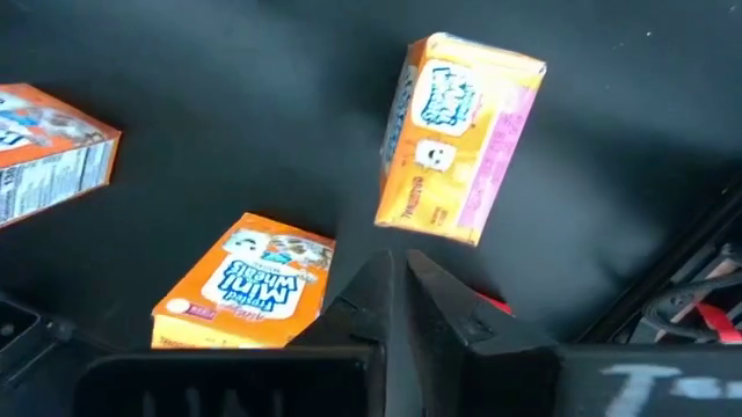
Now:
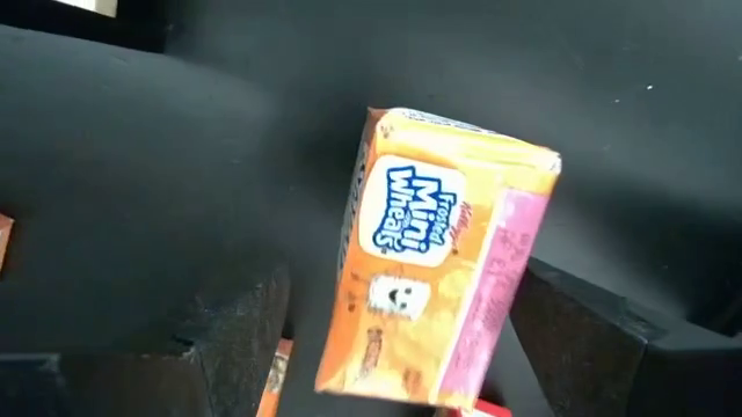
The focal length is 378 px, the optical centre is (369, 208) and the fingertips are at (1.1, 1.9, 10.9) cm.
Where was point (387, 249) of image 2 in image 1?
[430, 122]
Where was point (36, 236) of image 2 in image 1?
[136, 148]
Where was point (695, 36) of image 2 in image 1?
out of view
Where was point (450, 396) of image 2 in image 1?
[463, 229]
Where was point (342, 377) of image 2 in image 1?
[394, 212]
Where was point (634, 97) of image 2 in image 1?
[637, 44]
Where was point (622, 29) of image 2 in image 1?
out of view
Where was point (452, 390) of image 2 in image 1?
[465, 225]
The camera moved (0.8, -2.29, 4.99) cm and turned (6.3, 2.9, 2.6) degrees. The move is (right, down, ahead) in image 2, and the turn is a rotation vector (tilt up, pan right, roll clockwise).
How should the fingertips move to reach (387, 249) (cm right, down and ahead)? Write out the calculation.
Same point in image 1: (430, 122)
Lens distortion: small
Without the rotation = (430, 122) rotated by (-6.3, -2.9, -2.6) degrees = (407, 163)
Disparity in y = 163 - 249 = -86 px
Pixels from centre = 163 - 208 = -45 px
Depth = (focal length * move down - pixels from centre * move ahead) / disparity = (378 * (-2.29) - (-45) * 4.99) / (-86) = (-865.62 - (-224.55)) / (-86) = -641.07 / (-86) = 7.5 cm
Right of the camera = (x - centre x) * depth / focal length = (387 - 369) * 7.5 / 378 = 0.4 cm
Down from the camera = (y - centre y) * depth / focal length = (249 - 208) * 7.5 / 378 = 0.8 cm
Offset = (right, down, depth) - fingertips = (0.4, 0.8, 7.5) - (1.1, 1.9, 10.9) = (-0.7, -1.1, -3.4) cm
Between the fingers? no
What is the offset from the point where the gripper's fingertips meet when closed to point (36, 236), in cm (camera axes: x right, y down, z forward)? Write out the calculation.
Same point in image 1: (136, 148)
Lens distortion: small
Without the rotation = (136, 148) rotated by (-6.3, -2.9, -2.6) degrees = (110, 200)
Disparity in x = 110 - 36 = 74 px
Pixels from centre = 110 - 369 = -259 px
Depth = (focal length * move right - pixels from centre * move ahead) / disparity = (378 * 0.8 - (-259) * 4.99) / 74 = (302.4 - (-1292.41)) / 74 = 1594.81 / 74 = 21.6 cm
Right of the camera: about -19.3 cm
Down from the camera: about 1.6 cm
Offset = (right, down, depth) - fingertips = (-19.3, 1.6, 21.6) - (1.1, 1.9, 10.9) = (-20.4, -0.3, 10.7) cm
Between the fingers? no
